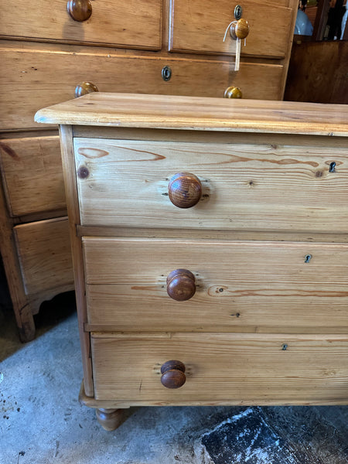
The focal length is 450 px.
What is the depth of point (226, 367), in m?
0.95
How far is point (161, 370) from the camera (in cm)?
93.3
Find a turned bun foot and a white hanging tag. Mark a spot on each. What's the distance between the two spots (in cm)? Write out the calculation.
Turned bun foot: pixel (110, 417), depth ≈ 100.8 cm
White hanging tag: pixel (237, 55), depth ≈ 113.7 cm
Difference across the image ≈ 92.2 cm
Depth difference = 113.7 - 100.8 = 12.9 cm
Total distance = sqrt(difference across the image^2 + depth difference^2) = sqrt(92.2^2 + 12.9^2) = 93.1 cm
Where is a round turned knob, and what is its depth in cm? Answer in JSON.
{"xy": [185, 189], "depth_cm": 74.5}
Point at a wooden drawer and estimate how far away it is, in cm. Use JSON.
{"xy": [45, 256], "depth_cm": 119.9}
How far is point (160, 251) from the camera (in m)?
0.83
